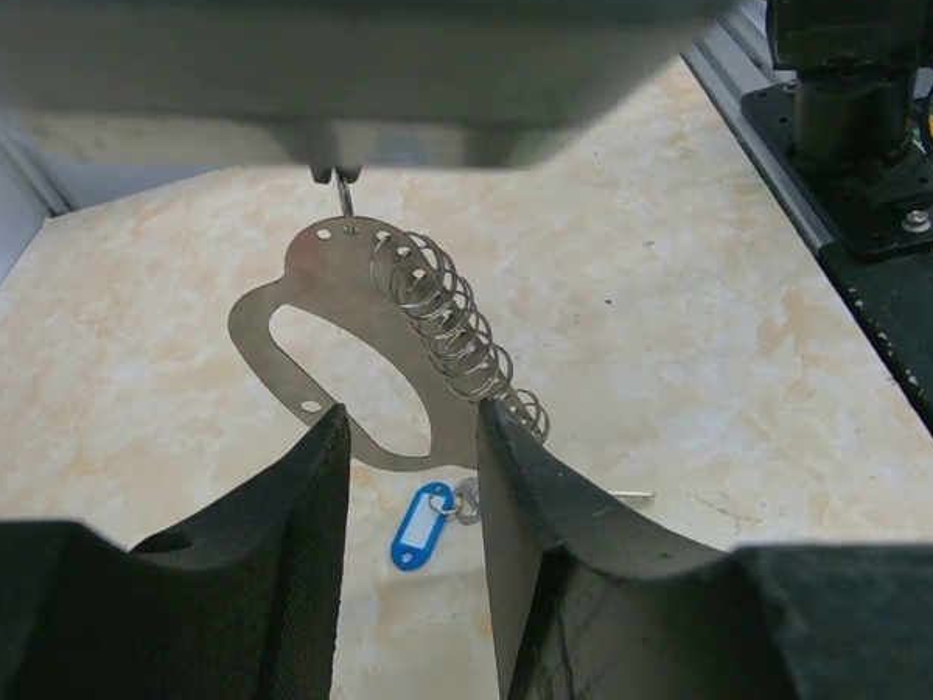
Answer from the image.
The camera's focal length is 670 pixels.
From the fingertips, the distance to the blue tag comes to 8.4 inches.
